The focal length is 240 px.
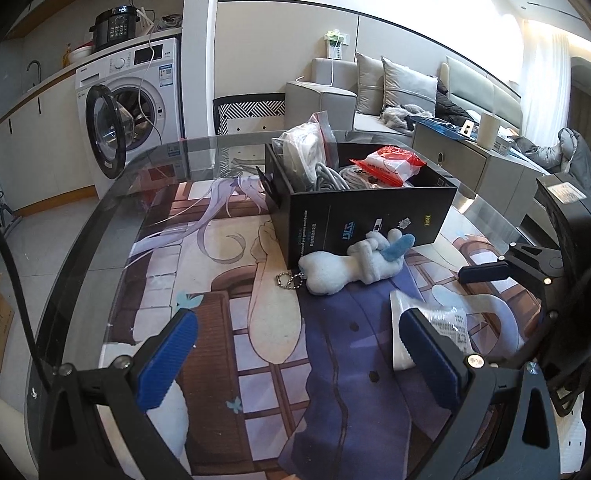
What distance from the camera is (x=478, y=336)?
0.151m

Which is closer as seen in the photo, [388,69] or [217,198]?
[217,198]

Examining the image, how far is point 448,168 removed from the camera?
30.08 inches

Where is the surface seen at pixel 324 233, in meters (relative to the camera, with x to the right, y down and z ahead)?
(0.023, -0.005, 0.191)

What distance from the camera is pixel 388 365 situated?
0.141 m

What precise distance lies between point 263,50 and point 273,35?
0.144 m

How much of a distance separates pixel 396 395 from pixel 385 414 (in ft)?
0.051

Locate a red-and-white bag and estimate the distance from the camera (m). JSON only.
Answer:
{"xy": [387, 163], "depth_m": 0.222}

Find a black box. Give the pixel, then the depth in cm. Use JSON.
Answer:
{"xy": [363, 224], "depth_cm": 19.6}

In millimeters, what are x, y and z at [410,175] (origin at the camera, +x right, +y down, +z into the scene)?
(124, -70, 234)

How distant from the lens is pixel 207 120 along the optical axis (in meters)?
1.080

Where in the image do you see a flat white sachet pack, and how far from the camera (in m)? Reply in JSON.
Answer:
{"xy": [447, 322], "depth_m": 0.156}

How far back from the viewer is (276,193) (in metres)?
0.208

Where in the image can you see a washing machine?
[132,109]

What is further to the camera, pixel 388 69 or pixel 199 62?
pixel 388 69

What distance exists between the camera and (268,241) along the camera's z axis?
23.4cm

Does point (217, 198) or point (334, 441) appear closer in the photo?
point (334, 441)

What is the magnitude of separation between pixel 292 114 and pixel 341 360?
5.017ft

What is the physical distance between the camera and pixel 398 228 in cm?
21.2

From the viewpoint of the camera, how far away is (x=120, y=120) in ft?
2.190

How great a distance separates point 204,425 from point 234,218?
207 millimetres

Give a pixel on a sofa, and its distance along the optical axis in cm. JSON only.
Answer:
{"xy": [369, 123], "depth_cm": 120.1}

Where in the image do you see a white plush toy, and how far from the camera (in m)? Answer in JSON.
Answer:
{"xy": [353, 263], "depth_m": 0.188}
